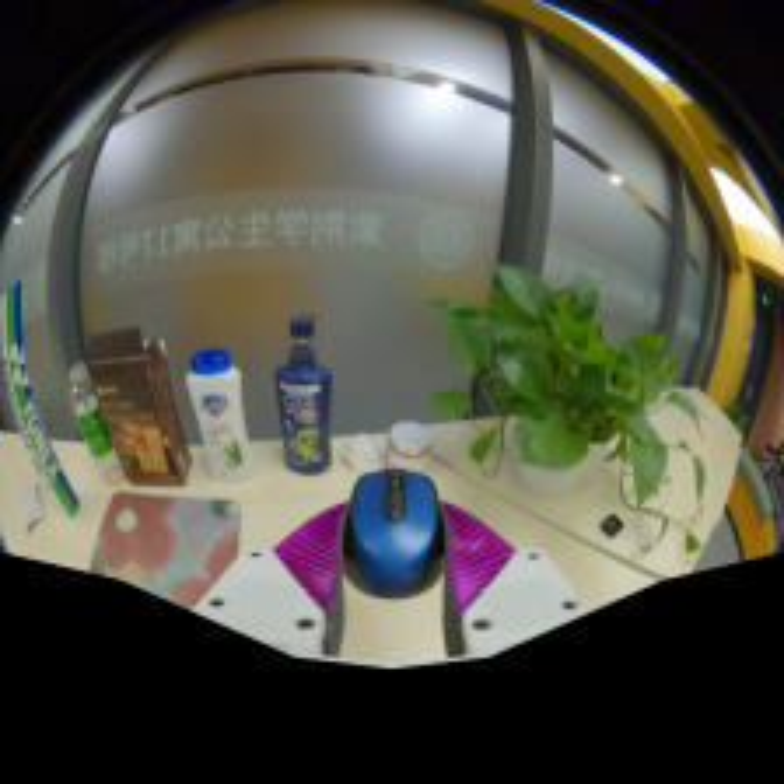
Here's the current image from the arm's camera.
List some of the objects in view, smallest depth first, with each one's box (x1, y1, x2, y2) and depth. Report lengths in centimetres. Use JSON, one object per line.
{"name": "white bottle with blue cap", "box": [186, 350, 259, 483], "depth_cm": 34.4}
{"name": "small black square object", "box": [598, 514, 623, 539], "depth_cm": 36.9}
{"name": "green potted plant", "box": [427, 266, 704, 553], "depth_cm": 38.6}
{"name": "dark blue pump bottle", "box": [276, 315, 332, 472], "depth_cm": 38.9}
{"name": "small round container", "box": [385, 420, 434, 472], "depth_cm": 46.1}
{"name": "crumpled white tissue", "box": [340, 434, 382, 472], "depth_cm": 48.4}

